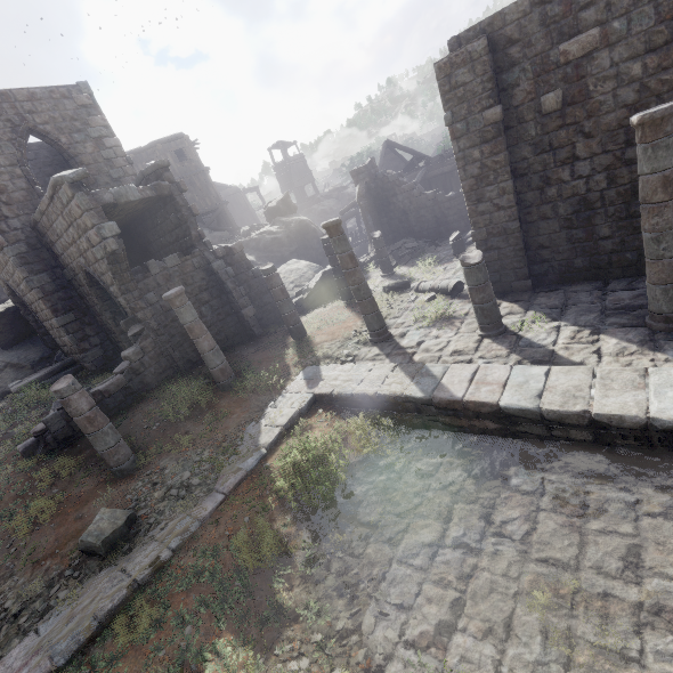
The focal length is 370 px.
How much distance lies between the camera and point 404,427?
7831 mm

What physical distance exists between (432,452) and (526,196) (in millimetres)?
7465

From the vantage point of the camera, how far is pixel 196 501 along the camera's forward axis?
758 cm

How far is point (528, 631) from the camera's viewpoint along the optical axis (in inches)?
157

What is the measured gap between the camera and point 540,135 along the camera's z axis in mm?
8988

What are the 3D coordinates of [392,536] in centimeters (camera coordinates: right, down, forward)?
(88, 312, 567)

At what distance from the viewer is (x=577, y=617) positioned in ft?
12.9

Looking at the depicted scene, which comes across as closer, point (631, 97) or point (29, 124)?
point (631, 97)

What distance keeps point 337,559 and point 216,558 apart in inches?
88.3

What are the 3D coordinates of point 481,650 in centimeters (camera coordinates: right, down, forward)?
(160, 346, 399)

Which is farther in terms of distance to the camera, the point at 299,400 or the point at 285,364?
the point at 285,364

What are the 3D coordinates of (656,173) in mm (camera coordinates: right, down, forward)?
(5348, -2717, 6036)

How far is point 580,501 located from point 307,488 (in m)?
4.45

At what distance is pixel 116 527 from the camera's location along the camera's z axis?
7.11 meters

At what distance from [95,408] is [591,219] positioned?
13014 millimetres

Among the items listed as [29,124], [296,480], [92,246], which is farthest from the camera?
[29,124]

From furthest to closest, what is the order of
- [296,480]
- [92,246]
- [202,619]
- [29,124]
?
[29,124], [92,246], [296,480], [202,619]

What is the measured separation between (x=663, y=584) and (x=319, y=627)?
4.01m

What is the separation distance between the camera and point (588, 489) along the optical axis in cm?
512

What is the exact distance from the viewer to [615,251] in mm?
9381

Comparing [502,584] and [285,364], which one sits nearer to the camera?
[502,584]

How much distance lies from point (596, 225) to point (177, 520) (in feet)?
39.2

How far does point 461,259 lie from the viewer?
28.6 feet
